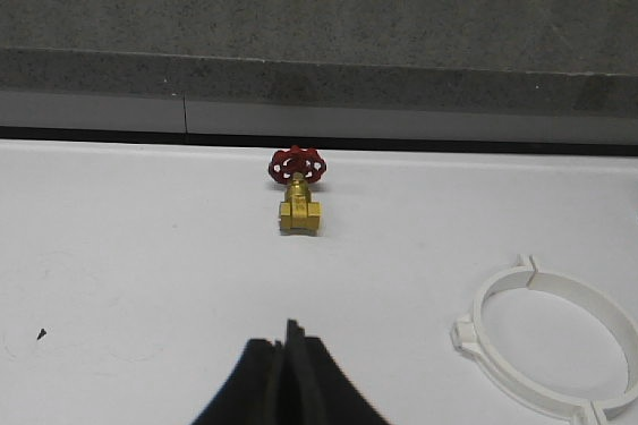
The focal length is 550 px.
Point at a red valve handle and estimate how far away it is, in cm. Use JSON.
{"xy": [305, 161], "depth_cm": 49.3}
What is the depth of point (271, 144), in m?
0.567
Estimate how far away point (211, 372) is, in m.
0.383
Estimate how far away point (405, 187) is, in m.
0.530
